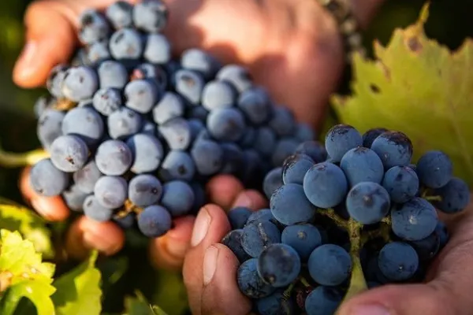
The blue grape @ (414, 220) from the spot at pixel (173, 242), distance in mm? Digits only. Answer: 115
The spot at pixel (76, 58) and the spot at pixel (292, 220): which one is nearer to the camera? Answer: spot at pixel (292, 220)
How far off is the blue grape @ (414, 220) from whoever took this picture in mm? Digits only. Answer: 300
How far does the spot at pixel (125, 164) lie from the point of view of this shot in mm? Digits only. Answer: 359
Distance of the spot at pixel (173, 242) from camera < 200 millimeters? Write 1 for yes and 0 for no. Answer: 0
